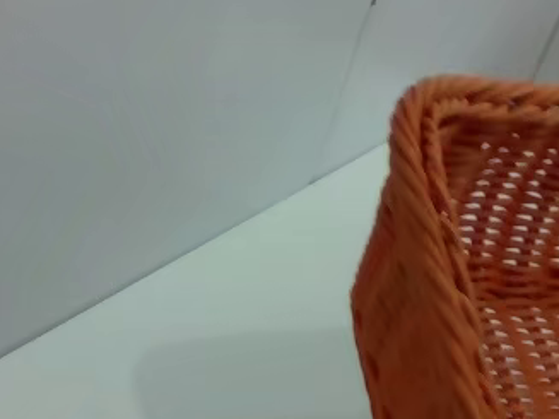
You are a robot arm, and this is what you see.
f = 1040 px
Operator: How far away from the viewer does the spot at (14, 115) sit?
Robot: About 0.370 m.
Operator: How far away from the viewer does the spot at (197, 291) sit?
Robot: About 0.534 m.
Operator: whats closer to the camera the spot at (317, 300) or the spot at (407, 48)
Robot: The spot at (317, 300).
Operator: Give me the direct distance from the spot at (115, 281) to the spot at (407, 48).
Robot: About 0.271 m.
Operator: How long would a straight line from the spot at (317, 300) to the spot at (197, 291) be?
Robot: About 0.067 m.
